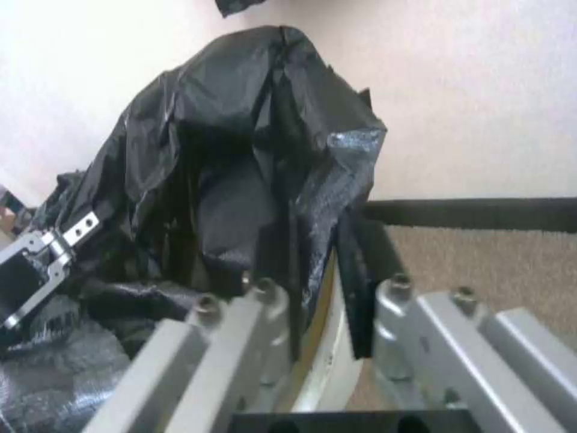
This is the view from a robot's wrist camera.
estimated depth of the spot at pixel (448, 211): 21.8 in.
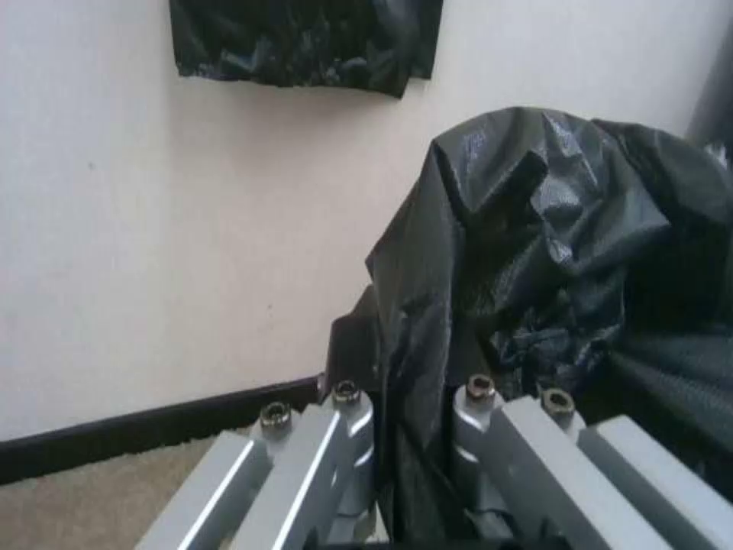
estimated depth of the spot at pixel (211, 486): 3.0 in.
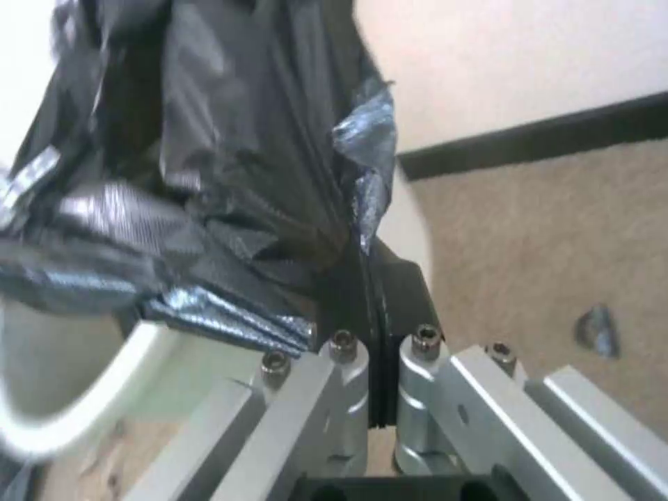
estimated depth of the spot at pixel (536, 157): 20.5 in.
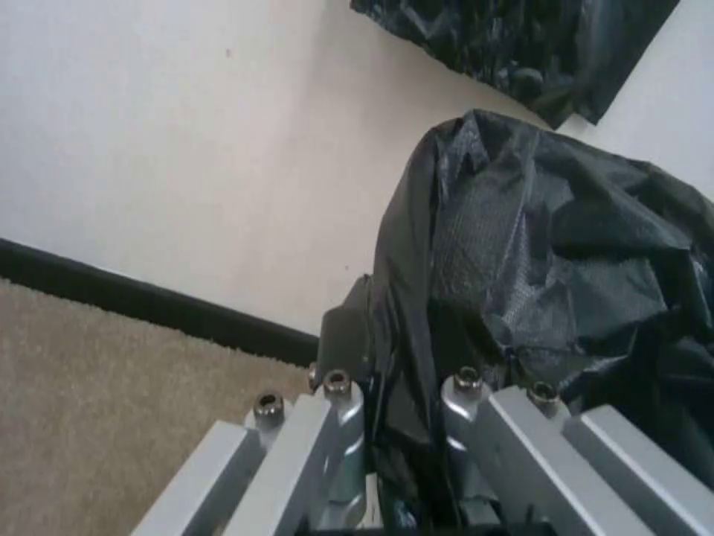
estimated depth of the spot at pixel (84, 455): 16.4 in.
